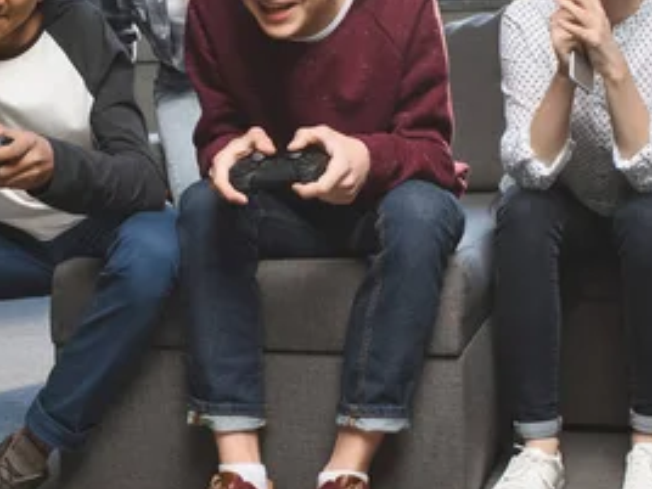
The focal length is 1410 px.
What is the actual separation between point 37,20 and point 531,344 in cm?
82

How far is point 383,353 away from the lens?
1.72 meters

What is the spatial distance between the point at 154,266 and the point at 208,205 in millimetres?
107

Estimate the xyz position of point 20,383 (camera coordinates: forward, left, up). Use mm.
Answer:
(2704, 589, -269)

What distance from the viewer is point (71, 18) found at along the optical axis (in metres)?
1.98

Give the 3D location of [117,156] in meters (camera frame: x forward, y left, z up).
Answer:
(1.87, 0.28, 0.12)

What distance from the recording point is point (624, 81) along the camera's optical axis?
1891mm

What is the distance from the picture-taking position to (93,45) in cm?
196

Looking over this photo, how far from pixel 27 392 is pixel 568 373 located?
1.00 meters

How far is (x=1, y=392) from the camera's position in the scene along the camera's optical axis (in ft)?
8.62

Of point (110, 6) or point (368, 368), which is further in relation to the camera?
point (110, 6)

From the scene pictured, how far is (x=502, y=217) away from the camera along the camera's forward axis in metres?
1.99

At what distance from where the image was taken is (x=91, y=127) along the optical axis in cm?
195

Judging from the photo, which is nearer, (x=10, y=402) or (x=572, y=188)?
(x=572, y=188)

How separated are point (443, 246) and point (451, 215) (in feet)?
0.17

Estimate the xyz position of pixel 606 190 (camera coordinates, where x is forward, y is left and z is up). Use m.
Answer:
(2.07, -0.40, 0.08)

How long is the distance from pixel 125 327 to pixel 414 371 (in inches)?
14.5

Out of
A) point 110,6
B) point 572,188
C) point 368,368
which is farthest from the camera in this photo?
point 110,6

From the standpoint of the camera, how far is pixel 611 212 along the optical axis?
2083mm

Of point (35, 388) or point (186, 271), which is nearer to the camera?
point (186, 271)

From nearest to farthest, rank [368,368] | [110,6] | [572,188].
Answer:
[368,368] → [572,188] → [110,6]

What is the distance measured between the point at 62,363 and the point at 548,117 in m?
0.73

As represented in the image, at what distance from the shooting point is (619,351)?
2255 mm
